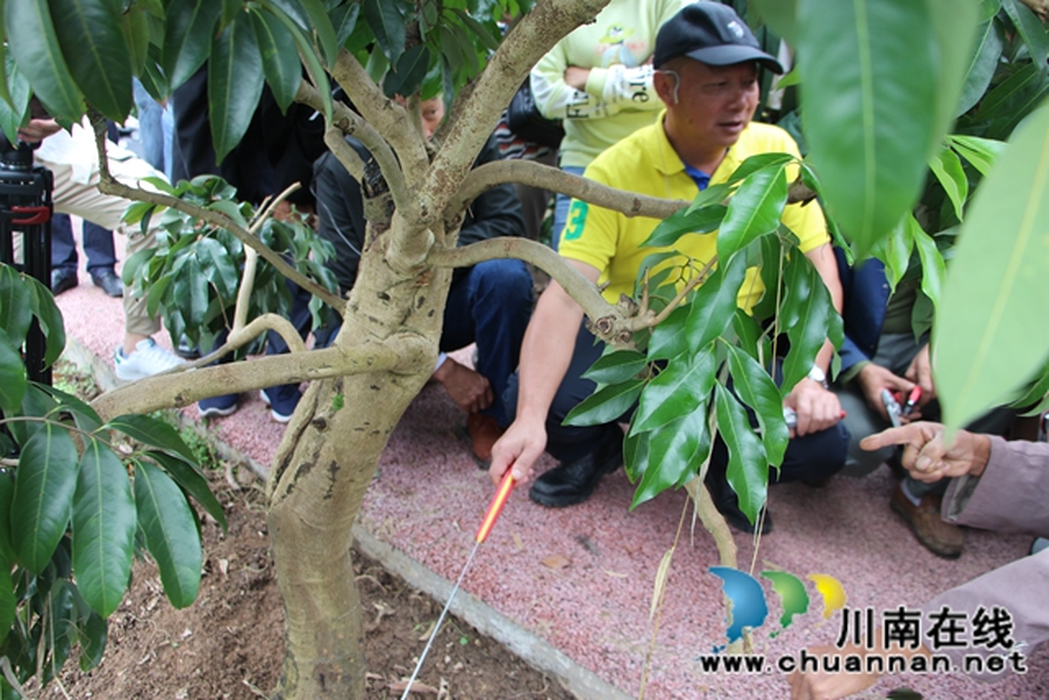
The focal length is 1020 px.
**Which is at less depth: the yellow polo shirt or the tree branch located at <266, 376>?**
the tree branch

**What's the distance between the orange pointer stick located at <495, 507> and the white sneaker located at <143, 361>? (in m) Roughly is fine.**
1.3 m

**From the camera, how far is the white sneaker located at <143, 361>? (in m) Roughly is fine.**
2.5 m

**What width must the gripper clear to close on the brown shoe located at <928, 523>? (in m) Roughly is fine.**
0.1 m

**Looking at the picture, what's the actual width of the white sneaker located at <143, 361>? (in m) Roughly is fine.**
0.1 m

